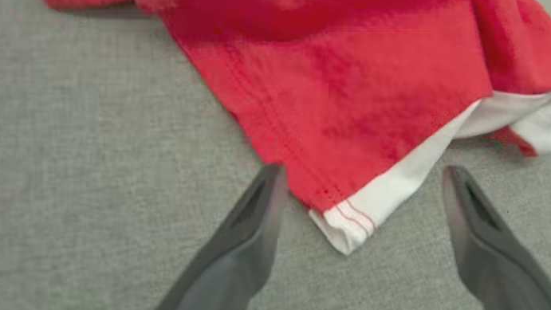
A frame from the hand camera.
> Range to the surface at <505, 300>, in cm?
6.4 centimetres
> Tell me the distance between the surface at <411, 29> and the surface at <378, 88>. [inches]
1.4 inches
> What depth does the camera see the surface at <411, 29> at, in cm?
17.4 centimetres
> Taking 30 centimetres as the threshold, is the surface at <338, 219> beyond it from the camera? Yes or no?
no
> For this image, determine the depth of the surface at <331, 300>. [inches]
5.5 inches
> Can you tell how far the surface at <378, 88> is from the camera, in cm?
16.7 centimetres
